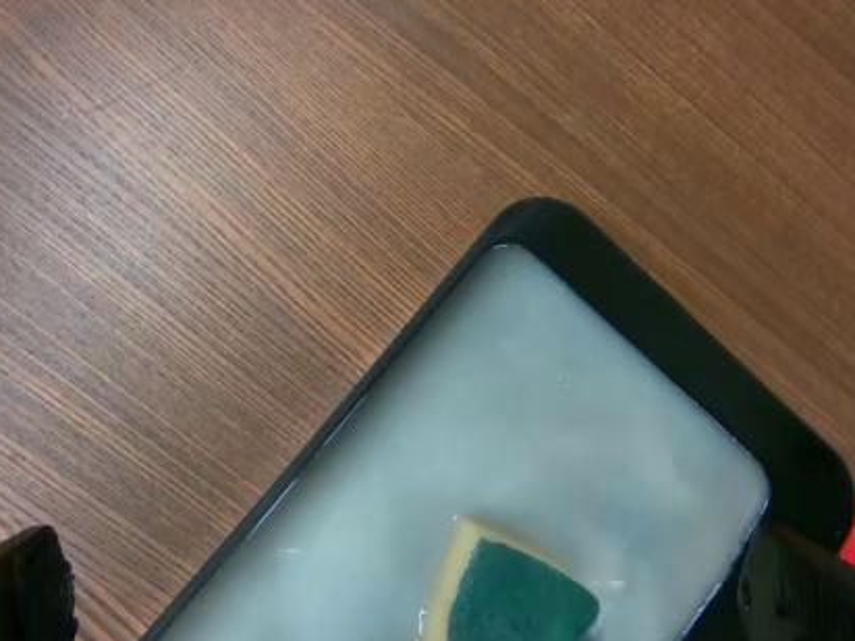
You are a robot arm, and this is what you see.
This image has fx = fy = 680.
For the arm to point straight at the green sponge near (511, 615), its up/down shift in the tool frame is 12.6 cm down.
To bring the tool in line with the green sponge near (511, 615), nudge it right.
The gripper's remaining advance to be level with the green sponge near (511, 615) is 9.9 cm.
